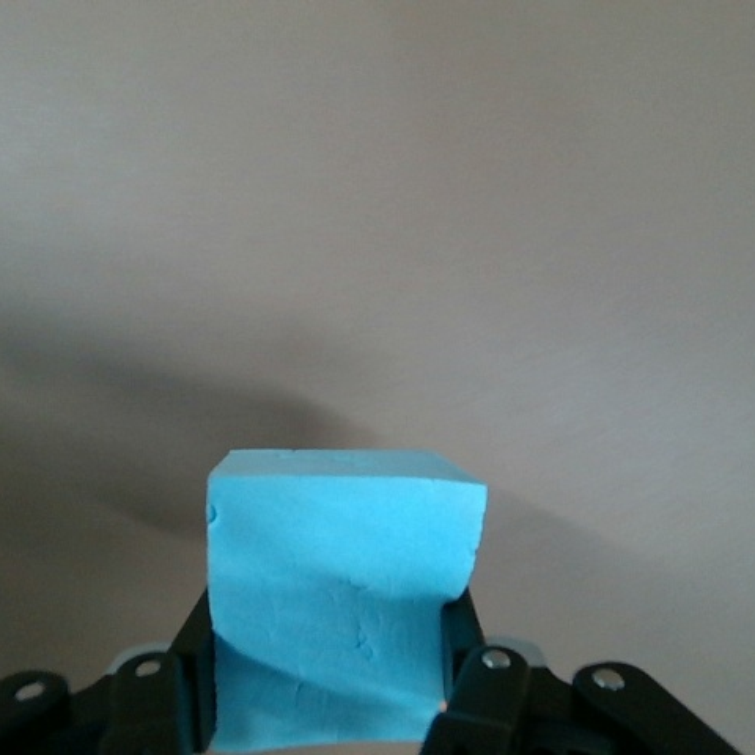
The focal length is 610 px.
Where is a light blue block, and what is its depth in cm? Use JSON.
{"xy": [340, 551], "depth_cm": 12.9}
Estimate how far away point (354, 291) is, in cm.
26.4
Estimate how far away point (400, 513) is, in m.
0.130
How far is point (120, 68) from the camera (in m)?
0.263
